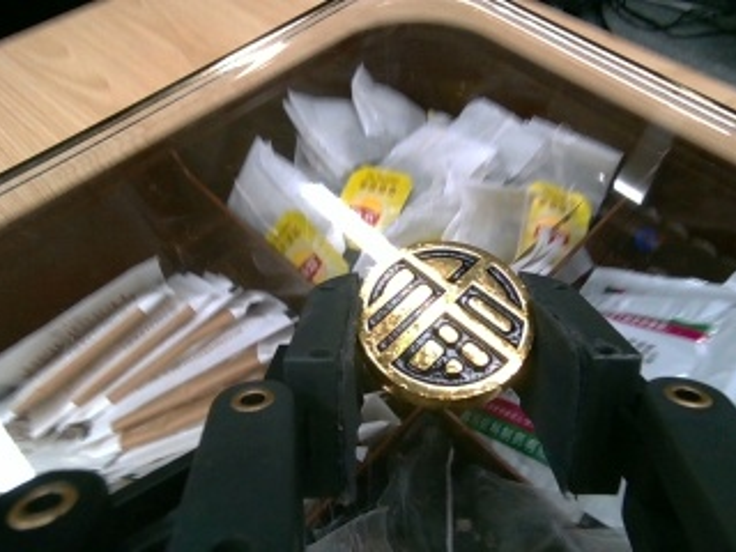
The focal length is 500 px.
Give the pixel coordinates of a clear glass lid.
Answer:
(81, 231)

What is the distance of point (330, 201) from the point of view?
18.1 centimetres

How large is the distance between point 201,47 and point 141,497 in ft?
1.029

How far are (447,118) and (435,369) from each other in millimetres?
161

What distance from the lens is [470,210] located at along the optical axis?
0.539 ft

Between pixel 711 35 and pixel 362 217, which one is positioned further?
pixel 711 35

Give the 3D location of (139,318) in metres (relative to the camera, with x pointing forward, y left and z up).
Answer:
(0.164, 0.073, -0.014)

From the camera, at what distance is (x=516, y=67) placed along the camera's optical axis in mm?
201

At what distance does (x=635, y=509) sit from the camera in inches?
2.66

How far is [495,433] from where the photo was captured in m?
0.125

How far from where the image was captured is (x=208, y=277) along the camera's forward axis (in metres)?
0.185

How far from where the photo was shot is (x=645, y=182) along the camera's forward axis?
0.582 ft

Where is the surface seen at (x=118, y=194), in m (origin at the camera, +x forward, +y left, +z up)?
(0.172, 0.084, 0.027)

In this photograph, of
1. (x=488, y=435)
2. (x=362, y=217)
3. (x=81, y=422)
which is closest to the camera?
(x=488, y=435)

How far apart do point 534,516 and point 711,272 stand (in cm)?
12.6

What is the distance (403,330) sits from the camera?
3.51 inches

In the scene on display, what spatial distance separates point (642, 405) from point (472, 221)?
10.5 centimetres

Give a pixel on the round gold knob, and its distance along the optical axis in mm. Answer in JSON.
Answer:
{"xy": [445, 320], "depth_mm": 89}

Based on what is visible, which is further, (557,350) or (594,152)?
(594,152)
